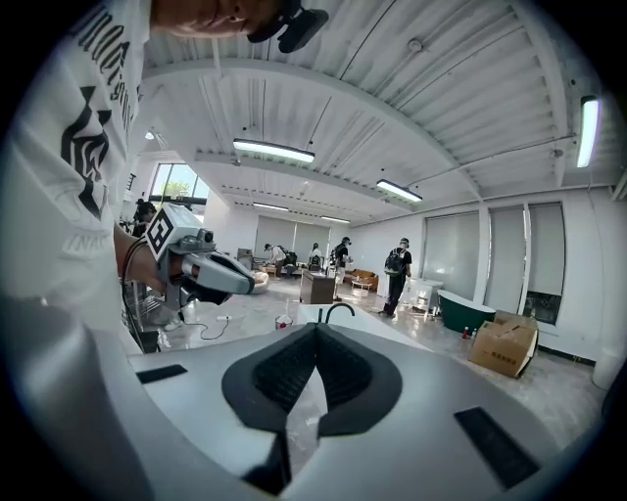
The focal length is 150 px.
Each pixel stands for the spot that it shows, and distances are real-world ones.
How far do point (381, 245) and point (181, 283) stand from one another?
18.599 ft

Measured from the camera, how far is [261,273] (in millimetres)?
4027

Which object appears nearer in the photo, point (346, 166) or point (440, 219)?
point (346, 166)

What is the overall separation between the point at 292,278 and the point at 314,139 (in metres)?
4.91

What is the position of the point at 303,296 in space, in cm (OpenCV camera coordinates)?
(-30.2, 99.9, 309.4)

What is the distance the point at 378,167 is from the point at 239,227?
17.499 feet

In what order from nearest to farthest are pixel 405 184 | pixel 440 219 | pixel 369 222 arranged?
pixel 405 184
pixel 440 219
pixel 369 222

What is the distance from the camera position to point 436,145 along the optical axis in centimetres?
142.6

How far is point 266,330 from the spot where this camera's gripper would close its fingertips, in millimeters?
2271

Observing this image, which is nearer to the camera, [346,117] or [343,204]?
[346,117]

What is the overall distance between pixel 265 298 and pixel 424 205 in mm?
4789

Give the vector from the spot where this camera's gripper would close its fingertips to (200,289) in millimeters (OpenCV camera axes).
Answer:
(-204, 17, 115)

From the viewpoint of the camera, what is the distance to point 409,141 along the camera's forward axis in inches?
63.85

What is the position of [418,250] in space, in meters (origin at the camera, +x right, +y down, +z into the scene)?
(2.957, 0.008, 3.817)

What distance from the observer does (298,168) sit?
282.2 centimetres

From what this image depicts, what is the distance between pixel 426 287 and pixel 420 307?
537mm

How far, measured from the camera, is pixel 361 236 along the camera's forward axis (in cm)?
624.5

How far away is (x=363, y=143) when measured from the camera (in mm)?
1876

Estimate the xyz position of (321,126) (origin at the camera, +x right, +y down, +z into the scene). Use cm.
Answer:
(6.3, -171.7, 168.9)

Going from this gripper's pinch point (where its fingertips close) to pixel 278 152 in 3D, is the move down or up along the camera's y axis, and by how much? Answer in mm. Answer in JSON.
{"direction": "up", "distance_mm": 1467}

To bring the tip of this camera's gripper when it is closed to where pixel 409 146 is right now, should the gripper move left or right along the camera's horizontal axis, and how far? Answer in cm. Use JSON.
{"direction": "right", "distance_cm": 138.2}

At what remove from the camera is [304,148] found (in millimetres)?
2189

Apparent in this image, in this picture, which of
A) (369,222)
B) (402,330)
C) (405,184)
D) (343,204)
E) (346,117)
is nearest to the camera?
(346,117)

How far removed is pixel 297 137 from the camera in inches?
76.38

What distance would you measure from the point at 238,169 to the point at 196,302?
9.818ft

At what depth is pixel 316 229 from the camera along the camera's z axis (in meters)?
5.76

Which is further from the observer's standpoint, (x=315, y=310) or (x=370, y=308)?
(x=370, y=308)
